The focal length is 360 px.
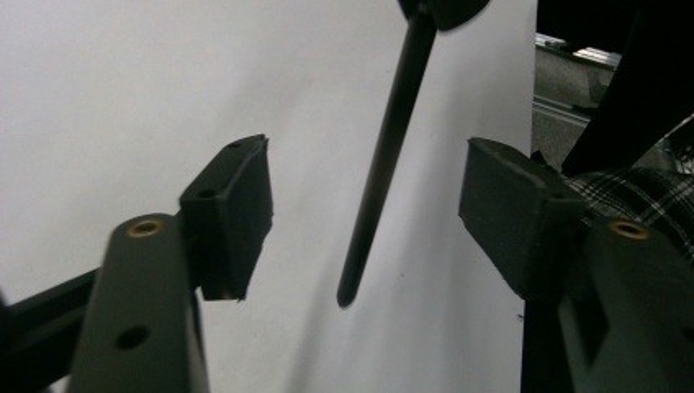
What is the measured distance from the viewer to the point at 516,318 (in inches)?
6.87

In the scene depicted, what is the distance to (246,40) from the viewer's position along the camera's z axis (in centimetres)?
26.3

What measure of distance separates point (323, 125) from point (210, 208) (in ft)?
0.52

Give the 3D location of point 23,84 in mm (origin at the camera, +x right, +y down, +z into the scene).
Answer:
(-198, -69, 216)

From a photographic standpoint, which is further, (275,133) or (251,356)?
(275,133)

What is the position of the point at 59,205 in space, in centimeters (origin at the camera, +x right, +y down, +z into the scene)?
(-14.5, 0.4, 17.7)

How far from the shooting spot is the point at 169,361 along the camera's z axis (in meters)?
0.05

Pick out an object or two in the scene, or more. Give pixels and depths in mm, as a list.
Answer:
- thin black rod (385, 154): 95 mm

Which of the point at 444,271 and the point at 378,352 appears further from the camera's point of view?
the point at 444,271

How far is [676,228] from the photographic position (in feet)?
0.79

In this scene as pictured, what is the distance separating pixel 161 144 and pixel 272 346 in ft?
0.43

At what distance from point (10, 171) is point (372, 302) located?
0.20 metres

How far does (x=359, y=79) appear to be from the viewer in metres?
0.26

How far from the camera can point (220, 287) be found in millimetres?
86

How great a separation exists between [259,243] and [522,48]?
12.22 inches

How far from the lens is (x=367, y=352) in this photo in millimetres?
157

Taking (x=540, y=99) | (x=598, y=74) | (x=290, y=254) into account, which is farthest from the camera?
(x=598, y=74)

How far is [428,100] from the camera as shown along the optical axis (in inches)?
10.02
